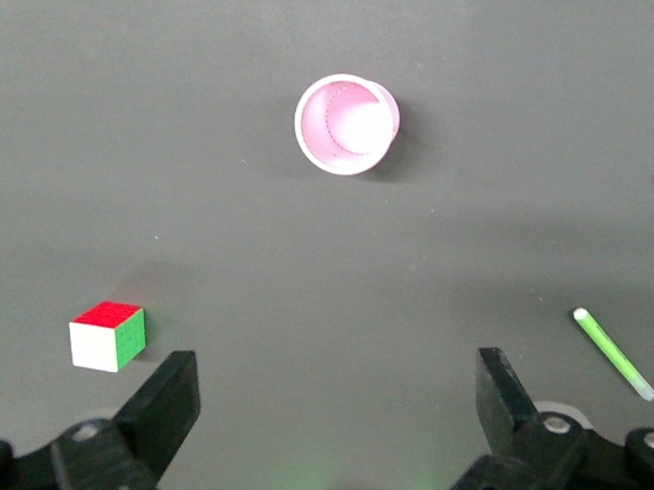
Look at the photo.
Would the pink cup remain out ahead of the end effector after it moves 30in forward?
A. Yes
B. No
B. No
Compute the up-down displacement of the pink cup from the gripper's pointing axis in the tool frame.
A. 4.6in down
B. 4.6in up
B. 4.6in up
